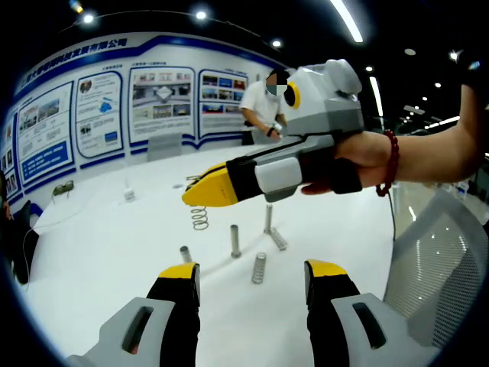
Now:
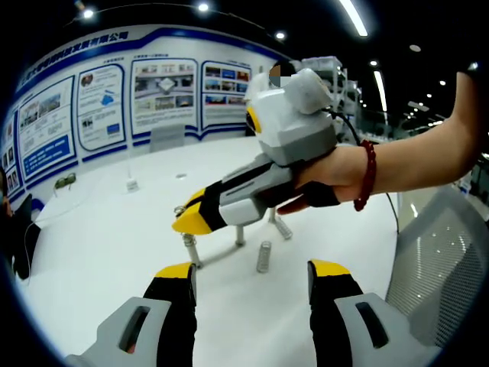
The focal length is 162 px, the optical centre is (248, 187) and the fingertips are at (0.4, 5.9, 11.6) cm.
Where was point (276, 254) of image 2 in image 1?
[271, 265]
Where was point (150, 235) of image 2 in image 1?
[148, 244]
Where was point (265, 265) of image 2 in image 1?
[260, 276]
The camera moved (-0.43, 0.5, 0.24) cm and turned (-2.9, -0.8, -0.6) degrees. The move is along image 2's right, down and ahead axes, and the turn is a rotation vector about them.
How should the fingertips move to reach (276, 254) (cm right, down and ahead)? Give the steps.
Match in image 1: (271, 265)
Lens distortion: small
With the camera's turn undone = (271, 265) rotated by (2.9, 0.8, 0.6) degrees = (272, 256)
Parallax in x = 272 - 276 = -4 px, too small to triangulate
Estimated depth ~ 22.5 cm
Right of the camera ~ 4.1 cm
Down from the camera ~ 10.0 cm
From the fingertips = (right, down, depth) - fingertips = (4.1, 10.0, 22.5) - (0.4, 5.9, 11.6) = (3.7, 4.1, 10.9) cm
Is that point where the fingertips would close? no
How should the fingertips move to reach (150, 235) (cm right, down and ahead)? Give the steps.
Match in image 1: (148, 244)
Lens distortion: too large to triangulate
Estimated depth ~ 24.9 cm
Right of the camera ~ -17.9 cm
Down from the camera ~ 8.8 cm
From the fingertips = (right, down, depth) - fingertips = (-17.9, 8.8, 24.9) - (0.4, 5.9, 11.6) = (-18.3, 2.9, 13.3) cm
Is that point where the fingertips would close? no
